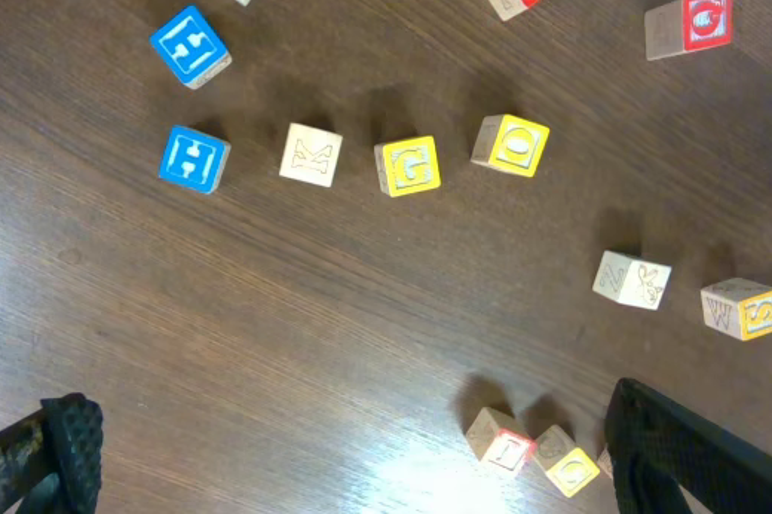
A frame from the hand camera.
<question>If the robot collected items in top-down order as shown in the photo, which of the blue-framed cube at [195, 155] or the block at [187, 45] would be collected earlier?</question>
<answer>the block</answer>
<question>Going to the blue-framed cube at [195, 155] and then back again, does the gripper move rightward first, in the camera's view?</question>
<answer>no</answer>
